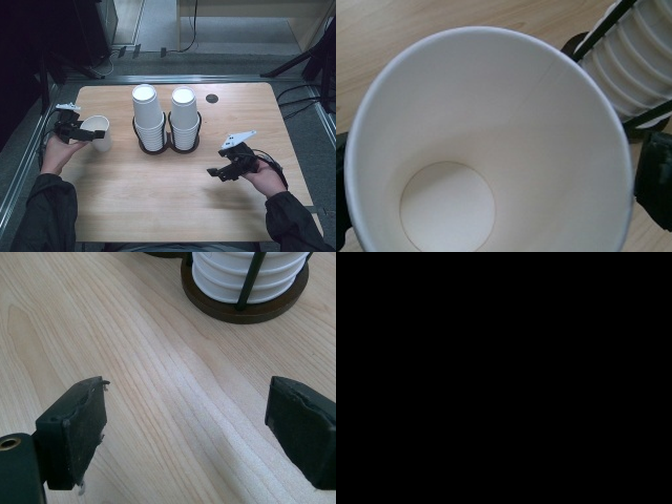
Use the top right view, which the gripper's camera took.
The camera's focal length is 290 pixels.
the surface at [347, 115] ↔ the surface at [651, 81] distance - 19 cm
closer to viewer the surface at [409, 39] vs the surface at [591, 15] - The surface at [409, 39]
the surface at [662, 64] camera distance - 18 cm
